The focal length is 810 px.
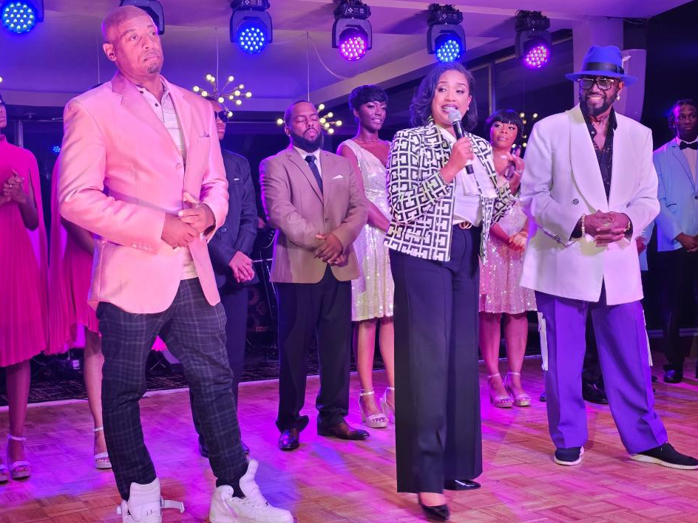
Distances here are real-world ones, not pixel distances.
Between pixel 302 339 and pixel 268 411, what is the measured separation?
3.47ft

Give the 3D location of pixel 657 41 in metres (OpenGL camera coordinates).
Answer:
(2.61, 1.86, -6.87)

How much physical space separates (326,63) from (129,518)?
881 centimetres

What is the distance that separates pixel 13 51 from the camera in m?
9.86

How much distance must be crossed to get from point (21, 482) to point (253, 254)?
5.22 meters

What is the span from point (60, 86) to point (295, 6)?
6174 mm

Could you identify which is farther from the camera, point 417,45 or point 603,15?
point 417,45

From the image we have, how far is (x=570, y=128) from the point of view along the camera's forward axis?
369 centimetres

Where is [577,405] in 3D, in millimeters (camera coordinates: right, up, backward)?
(1049, -659, -3723)

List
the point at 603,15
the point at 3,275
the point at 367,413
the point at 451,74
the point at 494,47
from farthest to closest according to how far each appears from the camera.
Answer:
the point at 494,47
the point at 603,15
the point at 367,413
the point at 3,275
the point at 451,74

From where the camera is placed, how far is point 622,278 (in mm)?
3661

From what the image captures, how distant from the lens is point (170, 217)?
8.51ft

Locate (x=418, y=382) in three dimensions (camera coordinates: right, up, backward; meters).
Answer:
(0.26, -0.44, -2.99)

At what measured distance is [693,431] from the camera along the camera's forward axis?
4169 mm

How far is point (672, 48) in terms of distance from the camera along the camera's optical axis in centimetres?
684

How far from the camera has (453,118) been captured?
2.99 metres

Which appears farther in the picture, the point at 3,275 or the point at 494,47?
the point at 494,47

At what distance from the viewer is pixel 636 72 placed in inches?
261

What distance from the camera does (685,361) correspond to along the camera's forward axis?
6.55 m

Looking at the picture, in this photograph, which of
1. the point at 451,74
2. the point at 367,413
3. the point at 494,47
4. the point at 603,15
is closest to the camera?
the point at 451,74

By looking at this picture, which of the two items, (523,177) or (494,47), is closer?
(523,177)

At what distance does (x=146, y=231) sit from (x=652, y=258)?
559 centimetres

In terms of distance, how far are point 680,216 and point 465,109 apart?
3.28 meters
